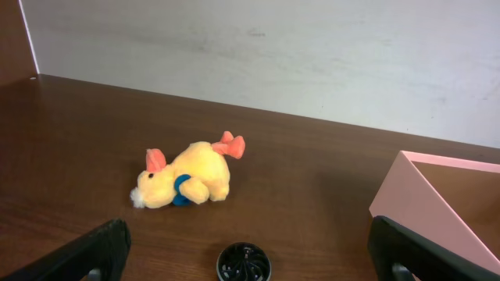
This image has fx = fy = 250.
### From the camera's view, does the gripper sit left or right of the yellow plush toy?
right

### What should the robot do to move the black disc at pixel (244, 264) to where the yellow plush toy at pixel (186, 182) is? Give the distances along the camera's left/right, up/down and forward/back. Answer in centimeters.
left by 7.0; up by 6.7; forward by 6.2

